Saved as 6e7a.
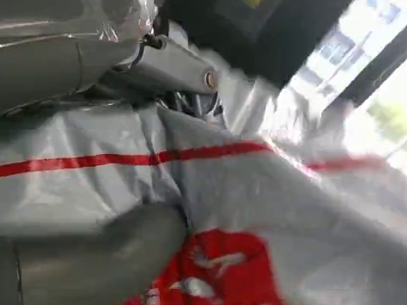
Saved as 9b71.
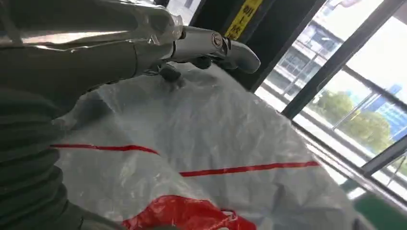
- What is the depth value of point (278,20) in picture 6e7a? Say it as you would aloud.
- Twenty-nine centimetres
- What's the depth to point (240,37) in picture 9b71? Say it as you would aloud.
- Thirty-three centimetres
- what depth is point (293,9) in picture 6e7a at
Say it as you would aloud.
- Twenty-eight centimetres
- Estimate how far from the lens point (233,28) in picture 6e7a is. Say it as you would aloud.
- Thirty centimetres
